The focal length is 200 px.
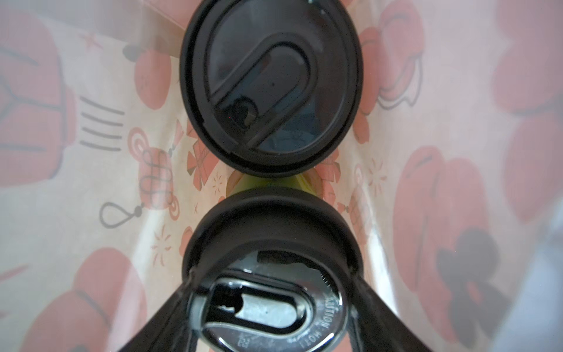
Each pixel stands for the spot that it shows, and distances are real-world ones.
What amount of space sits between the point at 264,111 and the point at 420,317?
12.0 cm

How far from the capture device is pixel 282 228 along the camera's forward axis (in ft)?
0.247

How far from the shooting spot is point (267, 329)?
0.077 meters

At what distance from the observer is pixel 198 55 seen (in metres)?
0.078

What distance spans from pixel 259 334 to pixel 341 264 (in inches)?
1.62

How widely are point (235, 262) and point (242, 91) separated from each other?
6.4 cm

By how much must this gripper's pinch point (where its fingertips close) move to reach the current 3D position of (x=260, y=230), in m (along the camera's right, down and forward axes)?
(-0.004, -0.028, -0.020)

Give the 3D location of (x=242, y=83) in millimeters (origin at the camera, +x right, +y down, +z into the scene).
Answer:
(-13, -32, 81)

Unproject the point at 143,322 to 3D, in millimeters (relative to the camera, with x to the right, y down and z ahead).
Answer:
(-67, 75, 102)

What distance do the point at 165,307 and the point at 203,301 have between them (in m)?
0.013

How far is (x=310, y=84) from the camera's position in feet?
0.264

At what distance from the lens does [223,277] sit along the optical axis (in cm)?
7.4

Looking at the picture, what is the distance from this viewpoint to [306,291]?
0.249ft

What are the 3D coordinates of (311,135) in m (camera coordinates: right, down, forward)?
(0.017, -0.013, 0.088)

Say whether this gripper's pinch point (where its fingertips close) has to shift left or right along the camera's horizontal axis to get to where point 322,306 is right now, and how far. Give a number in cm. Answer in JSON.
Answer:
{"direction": "right", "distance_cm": 2.0}

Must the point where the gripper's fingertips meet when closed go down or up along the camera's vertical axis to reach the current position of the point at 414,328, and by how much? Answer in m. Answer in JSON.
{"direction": "down", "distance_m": 0.025}

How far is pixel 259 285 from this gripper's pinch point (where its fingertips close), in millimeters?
21

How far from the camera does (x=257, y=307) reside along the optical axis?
0.249 feet

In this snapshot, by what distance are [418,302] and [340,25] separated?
126 millimetres

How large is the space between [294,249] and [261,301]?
0.024m

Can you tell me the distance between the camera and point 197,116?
8.8 centimetres

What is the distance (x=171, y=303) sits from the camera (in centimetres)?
7.1
